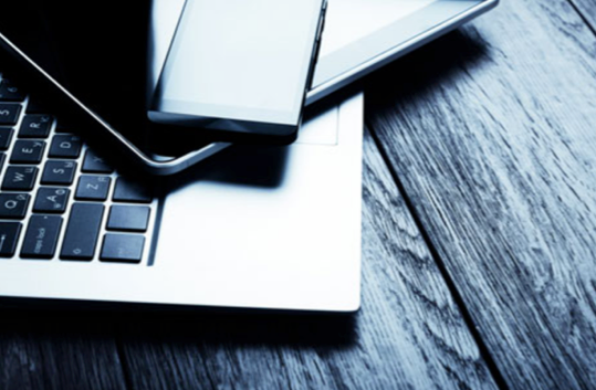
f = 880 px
### What would the black key at pixel (82, 231) measure tip to tip? (Unit: centimeters)
3.6 centimetres

### what depth is the black key at pixel (82, 231) at
(Unit: centimeters)
54.1 centimetres

